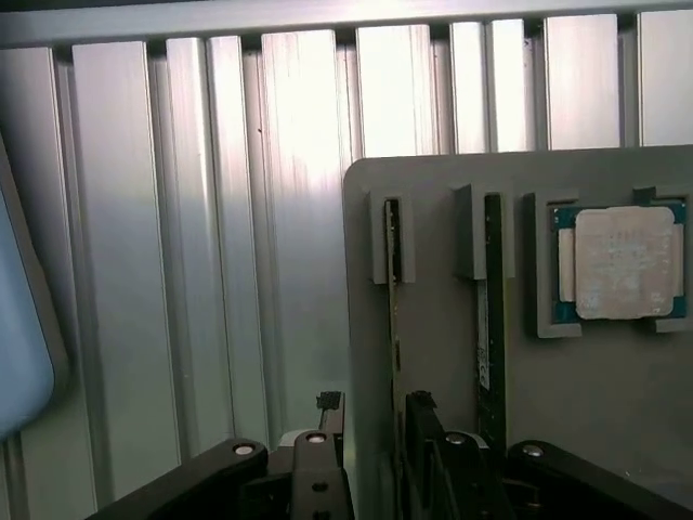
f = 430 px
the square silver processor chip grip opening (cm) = 4
